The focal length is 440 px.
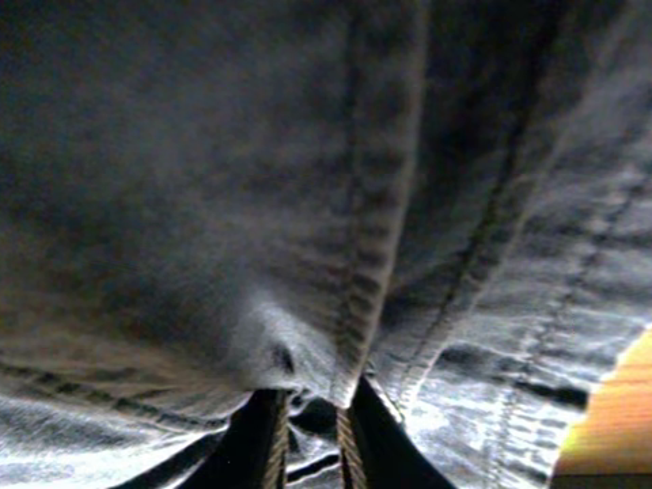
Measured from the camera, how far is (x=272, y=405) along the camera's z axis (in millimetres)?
78

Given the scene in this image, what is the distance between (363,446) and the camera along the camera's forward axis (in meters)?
0.065

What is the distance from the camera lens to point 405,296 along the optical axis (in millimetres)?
73

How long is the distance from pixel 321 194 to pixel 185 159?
0.056ft

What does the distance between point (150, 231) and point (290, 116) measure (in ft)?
0.082

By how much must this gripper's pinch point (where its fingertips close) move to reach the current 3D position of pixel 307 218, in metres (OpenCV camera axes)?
(0.001, -0.038, -0.036)

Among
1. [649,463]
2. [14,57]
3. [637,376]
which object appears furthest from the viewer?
[649,463]

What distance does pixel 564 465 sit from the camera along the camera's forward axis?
0.160m

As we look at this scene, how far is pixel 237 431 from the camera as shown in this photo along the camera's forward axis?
0.068 metres

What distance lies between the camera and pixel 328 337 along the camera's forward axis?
77 millimetres

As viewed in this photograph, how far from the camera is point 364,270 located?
0.066m

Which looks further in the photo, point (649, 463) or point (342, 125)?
point (649, 463)

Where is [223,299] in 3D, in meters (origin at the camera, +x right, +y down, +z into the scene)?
(-0.016, 0.009, 0.070)

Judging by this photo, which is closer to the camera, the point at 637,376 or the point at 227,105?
the point at 227,105

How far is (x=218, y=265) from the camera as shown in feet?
0.210

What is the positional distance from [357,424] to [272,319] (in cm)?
2.2

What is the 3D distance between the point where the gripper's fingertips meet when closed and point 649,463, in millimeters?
142

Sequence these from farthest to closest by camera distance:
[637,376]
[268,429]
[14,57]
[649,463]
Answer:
[649,463] > [637,376] > [268,429] > [14,57]

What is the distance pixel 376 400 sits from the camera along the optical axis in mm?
81

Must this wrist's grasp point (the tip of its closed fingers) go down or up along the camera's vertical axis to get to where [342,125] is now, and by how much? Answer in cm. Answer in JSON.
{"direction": "up", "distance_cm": 4.8}

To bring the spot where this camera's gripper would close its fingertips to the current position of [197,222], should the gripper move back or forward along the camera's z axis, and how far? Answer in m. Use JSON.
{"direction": "back", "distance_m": 0.038}

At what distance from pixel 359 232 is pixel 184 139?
0.085ft

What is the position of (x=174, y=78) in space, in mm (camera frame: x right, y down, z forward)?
(-15, -16, 43)

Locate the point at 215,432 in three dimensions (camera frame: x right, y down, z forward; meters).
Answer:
(-0.025, 0.043, 0.099)
